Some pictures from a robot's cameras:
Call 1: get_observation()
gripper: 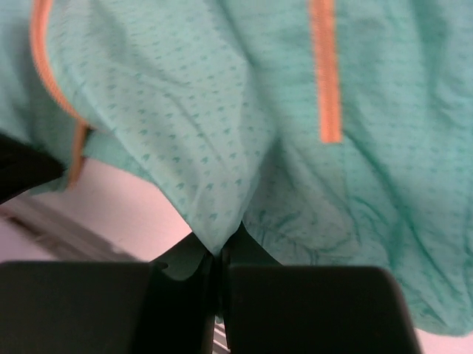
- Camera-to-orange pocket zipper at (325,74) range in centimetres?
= 15.4
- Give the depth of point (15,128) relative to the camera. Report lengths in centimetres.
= 23.9
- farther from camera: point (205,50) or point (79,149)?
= point (79,149)
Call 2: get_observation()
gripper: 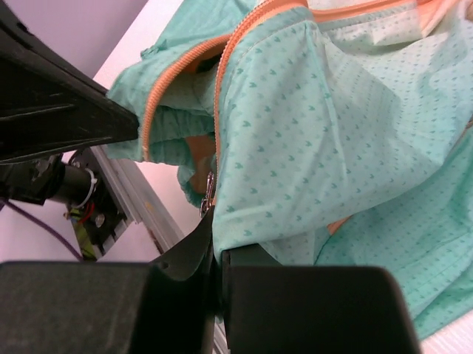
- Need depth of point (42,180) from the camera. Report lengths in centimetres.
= 37.5
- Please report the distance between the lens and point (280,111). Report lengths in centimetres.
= 12.7
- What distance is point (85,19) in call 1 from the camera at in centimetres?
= 16.6
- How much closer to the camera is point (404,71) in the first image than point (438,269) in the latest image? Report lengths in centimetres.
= 6.8
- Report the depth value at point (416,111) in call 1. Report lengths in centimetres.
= 13.7
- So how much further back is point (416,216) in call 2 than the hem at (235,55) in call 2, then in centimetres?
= 9.5
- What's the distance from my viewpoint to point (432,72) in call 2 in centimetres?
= 24.2
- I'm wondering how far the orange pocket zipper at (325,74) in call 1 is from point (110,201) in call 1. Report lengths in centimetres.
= 18.2
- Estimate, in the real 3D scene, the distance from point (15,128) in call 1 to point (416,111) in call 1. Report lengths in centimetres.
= 28.9
